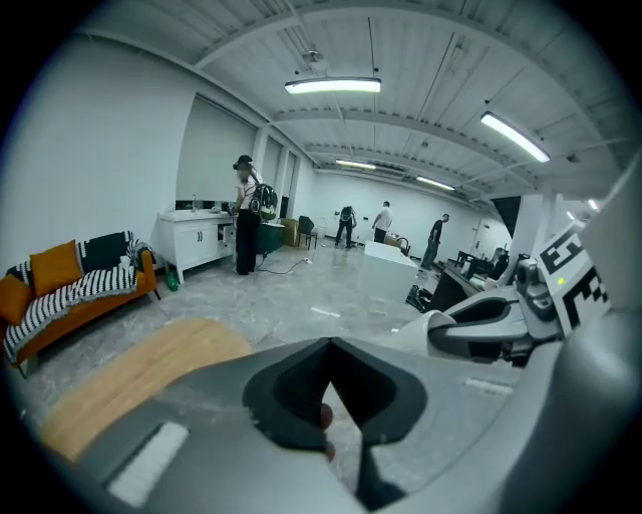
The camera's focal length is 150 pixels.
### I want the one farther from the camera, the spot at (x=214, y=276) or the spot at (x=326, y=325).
spot at (x=214, y=276)

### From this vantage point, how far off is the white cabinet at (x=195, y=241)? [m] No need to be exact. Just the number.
1.5

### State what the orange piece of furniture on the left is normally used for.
Sitting or lounging on

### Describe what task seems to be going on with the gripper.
The gripper is being held or moved through a large room, with nothing clearly grasped in its jaws.

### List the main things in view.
Sofa, cushions, striped throw, wooden tabletop, white cabinet, people, backpack, ceiling lights, gripper

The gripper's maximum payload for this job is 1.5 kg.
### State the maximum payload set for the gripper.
The maximum payload is 1.5 kg.

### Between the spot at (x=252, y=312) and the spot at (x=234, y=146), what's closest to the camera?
spot at (x=252, y=312)

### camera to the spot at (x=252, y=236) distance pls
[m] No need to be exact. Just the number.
1.8

